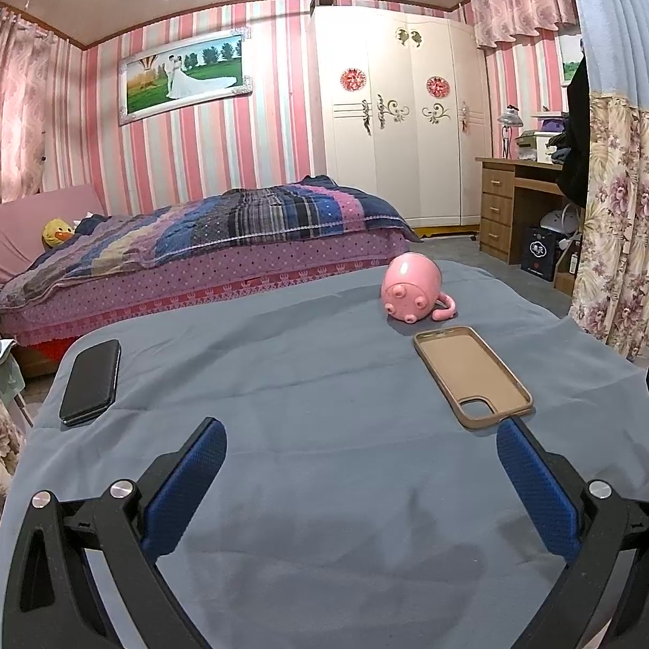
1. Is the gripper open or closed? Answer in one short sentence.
The gripper is open.
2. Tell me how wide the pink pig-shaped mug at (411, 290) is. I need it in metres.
0.085 m
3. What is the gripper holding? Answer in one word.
Nothing
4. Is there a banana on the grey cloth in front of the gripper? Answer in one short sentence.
No, there is no banana on the cloth.
